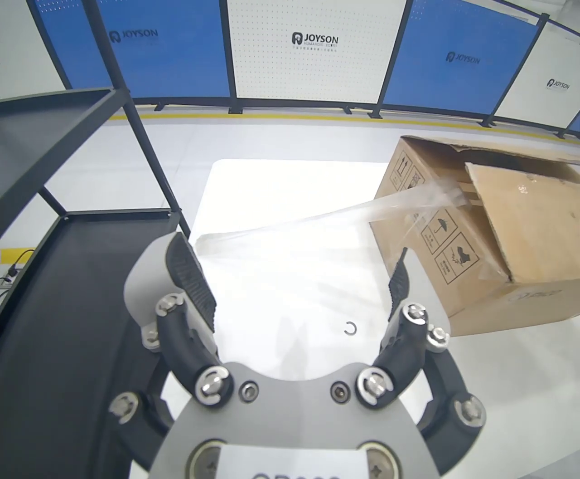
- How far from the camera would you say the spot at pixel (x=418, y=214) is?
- 27.0 cm
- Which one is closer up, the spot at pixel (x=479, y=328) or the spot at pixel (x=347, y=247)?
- the spot at pixel (x=479, y=328)
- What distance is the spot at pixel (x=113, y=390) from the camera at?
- 37.1 cm
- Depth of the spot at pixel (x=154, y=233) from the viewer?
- 62.4 cm
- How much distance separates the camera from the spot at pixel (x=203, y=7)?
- 156.5 cm
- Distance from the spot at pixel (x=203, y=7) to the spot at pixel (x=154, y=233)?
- 206.4 cm
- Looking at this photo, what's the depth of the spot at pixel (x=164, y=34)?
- 165.8 cm
